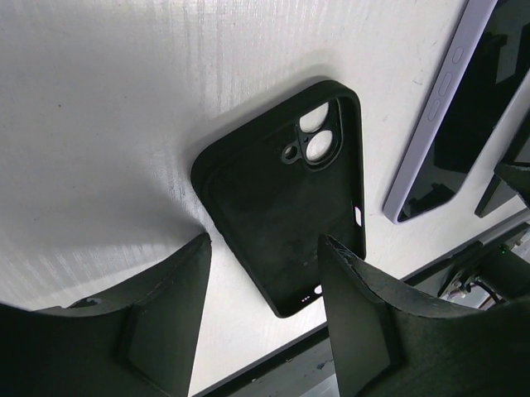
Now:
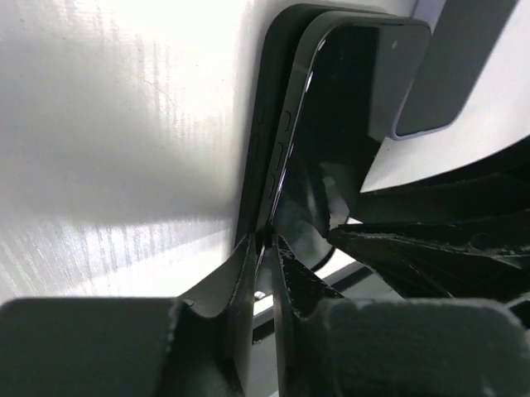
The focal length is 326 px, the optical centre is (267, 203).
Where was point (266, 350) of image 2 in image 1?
[295, 366]
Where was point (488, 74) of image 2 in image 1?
[487, 153]
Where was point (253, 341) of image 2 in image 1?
[285, 360]
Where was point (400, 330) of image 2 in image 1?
on the gripper
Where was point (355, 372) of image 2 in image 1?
on the gripper
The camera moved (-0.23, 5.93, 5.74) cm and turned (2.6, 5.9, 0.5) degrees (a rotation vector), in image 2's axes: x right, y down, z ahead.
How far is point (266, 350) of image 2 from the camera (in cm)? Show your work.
Match in image 1: (295, 366)
Lens distortion: small
Without the rotation = (295, 366) rotated by (-2.6, -5.9, -0.5) degrees = (263, 384)
Disparity in y = 384 − 350 = 34 px
Pixels from centre = 384 − 203 = 181 px
Depth = (focal length × move down − pixels from centre × move ahead) / disparity = (326 × 5.93 − 181 × 5.74) / 34 = (1933.18 − 1038.94) / 34 = 894.24 / 34 = 26.3 cm
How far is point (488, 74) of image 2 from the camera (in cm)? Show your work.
Match in image 1: (487, 153)
Lens distortion: small
Without the rotation = (487, 153) rotated by (-2.6, -5.9, -0.5) degrees = (440, 169)
Disparity in y = 169 − 74 = 95 px
Pixels from centre = 169 − 203 = -34 px
Depth = (focal length × move down − pixels from centre × move ahead) / disparity = (326 × 5.93 − (-34) × 5.74) / 95 = (1933.18 − (-195.16)) / 95 = 2128.34 / 95 = 22.4 cm
